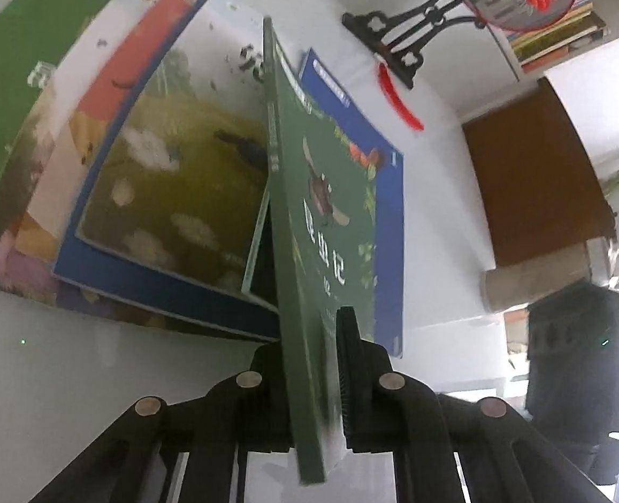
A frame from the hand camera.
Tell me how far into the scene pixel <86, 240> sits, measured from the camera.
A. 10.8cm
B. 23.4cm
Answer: A
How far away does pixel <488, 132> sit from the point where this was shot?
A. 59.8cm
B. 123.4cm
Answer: A
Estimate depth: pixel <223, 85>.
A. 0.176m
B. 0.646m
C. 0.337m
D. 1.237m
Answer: A
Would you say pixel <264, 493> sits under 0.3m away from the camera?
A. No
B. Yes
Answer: B
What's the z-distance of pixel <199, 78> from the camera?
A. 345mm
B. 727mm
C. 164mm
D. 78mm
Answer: C
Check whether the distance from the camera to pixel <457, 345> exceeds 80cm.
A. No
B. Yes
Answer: A
